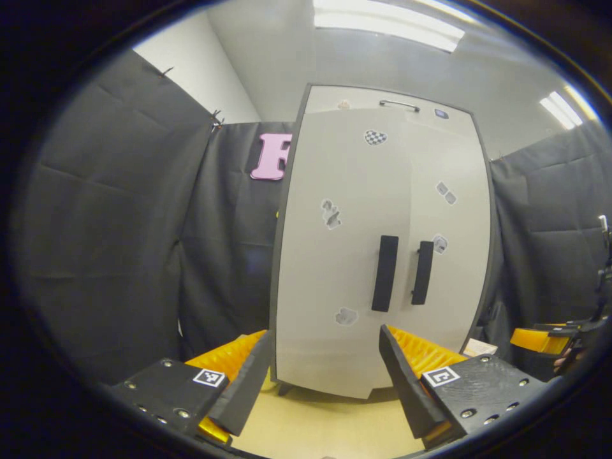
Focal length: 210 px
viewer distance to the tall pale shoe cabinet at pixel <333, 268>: 40.0 cm
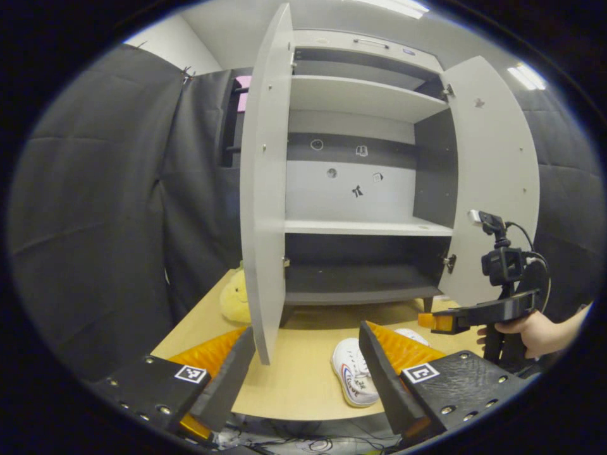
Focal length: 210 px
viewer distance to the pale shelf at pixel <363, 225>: 46.6 cm
